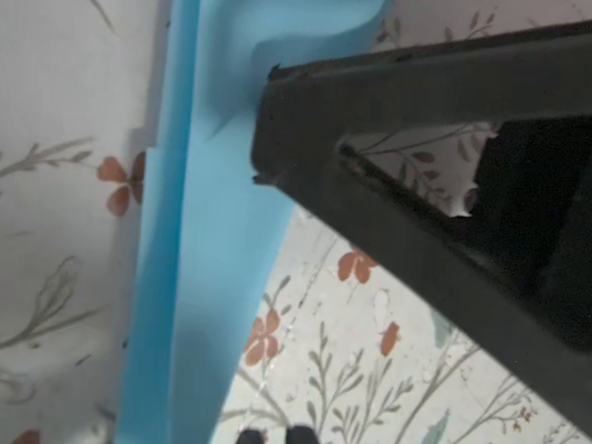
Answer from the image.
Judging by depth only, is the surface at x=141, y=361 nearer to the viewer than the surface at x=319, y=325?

yes

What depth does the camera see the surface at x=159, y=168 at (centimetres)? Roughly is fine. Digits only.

10

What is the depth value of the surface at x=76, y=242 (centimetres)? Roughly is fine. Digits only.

10

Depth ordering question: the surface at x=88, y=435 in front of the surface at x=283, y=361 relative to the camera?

yes

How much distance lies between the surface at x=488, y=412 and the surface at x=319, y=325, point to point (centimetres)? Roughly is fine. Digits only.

10

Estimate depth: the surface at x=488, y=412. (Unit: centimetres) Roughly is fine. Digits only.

19

